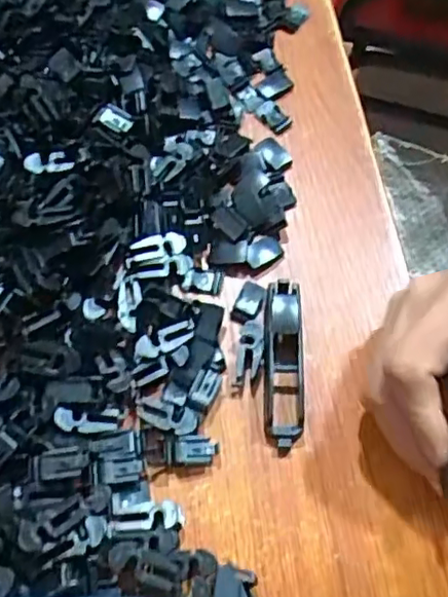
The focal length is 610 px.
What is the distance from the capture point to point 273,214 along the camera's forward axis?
1.006ft

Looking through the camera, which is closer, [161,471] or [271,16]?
[161,471]

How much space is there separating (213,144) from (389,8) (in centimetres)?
54.8

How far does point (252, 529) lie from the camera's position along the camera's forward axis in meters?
0.256

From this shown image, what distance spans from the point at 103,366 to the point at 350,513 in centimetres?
12.3

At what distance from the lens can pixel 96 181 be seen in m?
0.293

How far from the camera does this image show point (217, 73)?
0.344 metres

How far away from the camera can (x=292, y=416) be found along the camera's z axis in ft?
0.898

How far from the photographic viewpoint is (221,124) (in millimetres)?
332

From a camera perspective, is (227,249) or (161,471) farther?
(227,249)

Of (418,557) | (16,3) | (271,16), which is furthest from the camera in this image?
(271,16)

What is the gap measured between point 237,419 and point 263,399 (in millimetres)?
15

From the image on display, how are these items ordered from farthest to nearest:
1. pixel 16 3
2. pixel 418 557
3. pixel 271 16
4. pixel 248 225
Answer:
pixel 271 16
pixel 16 3
pixel 248 225
pixel 418 557

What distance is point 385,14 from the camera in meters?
0.754

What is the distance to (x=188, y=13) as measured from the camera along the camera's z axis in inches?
14.09

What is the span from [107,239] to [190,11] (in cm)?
16.0

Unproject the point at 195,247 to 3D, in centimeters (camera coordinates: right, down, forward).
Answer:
(-1.4, -2.5, 29.7)

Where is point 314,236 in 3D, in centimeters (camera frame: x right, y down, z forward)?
(4.7, -3.2, 31.1)

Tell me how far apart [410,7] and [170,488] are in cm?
72.1

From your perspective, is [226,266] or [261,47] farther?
[261,47]

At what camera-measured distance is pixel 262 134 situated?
332 millimetres

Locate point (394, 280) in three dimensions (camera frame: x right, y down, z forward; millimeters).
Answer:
(86, -9, 303)

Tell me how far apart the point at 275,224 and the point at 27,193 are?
11.9 centimetres
